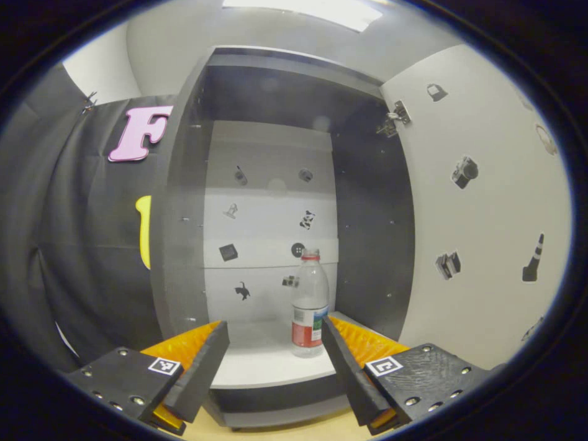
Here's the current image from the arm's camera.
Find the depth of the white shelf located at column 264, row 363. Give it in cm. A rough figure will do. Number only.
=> 27
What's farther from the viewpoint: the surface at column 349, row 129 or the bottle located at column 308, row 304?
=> surface at column 349, row 129
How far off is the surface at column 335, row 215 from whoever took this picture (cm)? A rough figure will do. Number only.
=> 57
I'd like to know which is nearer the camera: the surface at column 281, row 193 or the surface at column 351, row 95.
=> surface at column 351, row 95
